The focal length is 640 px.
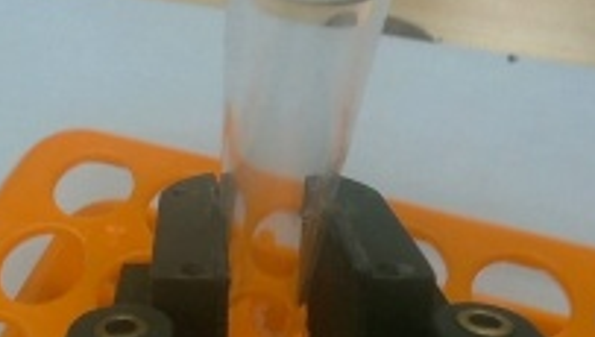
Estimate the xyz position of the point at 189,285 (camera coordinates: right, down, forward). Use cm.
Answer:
(-1.3, 1.4, 7.5)

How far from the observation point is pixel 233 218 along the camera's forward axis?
0.084 meters

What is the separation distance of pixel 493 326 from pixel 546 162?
0.149 m

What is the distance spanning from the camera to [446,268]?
0.415 feet

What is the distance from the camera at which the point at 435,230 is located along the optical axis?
0.131 m

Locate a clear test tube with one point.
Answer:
[306,63]

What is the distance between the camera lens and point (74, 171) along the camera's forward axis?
0.474 ft

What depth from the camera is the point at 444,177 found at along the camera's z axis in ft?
0.679

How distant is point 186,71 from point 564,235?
13.8cm

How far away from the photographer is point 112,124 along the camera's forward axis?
8.60 inches

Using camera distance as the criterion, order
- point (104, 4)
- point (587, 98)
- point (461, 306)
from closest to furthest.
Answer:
1. point (461, 306)
2. point (587, 98)
3. point (104, 4)

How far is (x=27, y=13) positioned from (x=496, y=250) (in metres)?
0.217

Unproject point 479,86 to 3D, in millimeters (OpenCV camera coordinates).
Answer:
(63, -28, 237)

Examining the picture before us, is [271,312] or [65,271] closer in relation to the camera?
[271,312]

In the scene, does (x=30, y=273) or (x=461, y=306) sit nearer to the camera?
(x=461, y=306)

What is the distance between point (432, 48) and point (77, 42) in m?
0.136

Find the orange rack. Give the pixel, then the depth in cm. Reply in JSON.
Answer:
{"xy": [39, 282], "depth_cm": 12.2}

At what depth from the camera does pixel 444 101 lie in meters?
0.232

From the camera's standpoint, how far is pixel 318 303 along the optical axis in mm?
90
